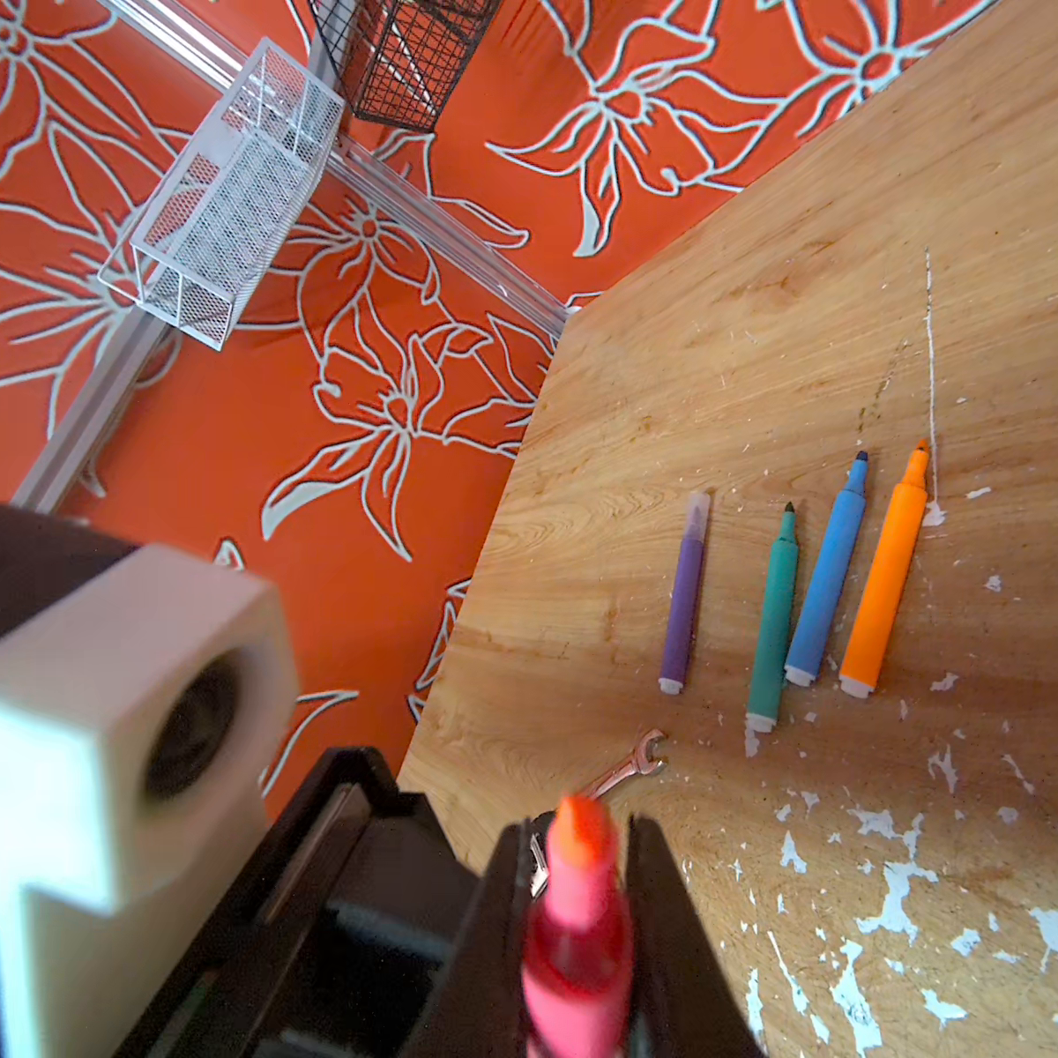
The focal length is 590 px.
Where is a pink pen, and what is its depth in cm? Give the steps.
Pixel: (579, 924)
Edges: (526, 926), (633, 926)
Apparent span = 633 - 526 = 107 px
Real span ≈ 1.2 cm
Distance from the camera = focal length * real span / apparent span = 590 * 1.2 / 107 = 6.6 cm
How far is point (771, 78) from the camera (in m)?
0.526
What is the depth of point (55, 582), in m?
0.076
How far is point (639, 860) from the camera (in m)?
0.076
